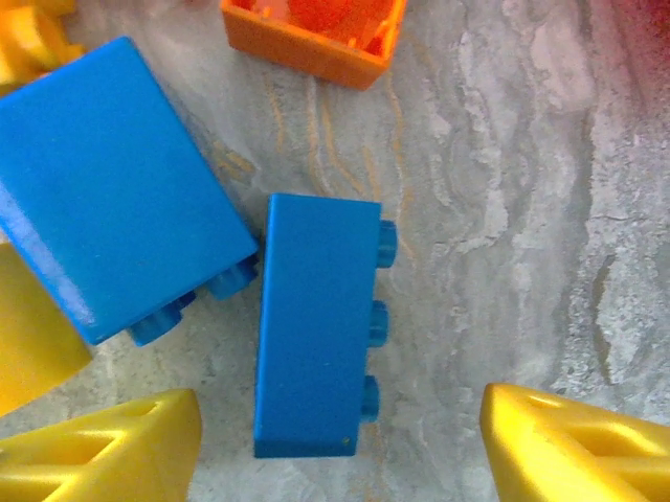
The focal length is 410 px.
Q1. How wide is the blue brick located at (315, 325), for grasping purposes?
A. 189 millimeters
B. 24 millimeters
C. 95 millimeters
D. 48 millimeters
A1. B. 24 millimeters

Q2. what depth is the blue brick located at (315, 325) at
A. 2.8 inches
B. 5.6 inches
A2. A. 2.8 inches

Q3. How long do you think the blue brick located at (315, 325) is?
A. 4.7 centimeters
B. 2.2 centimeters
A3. A. 4.7 centimeters

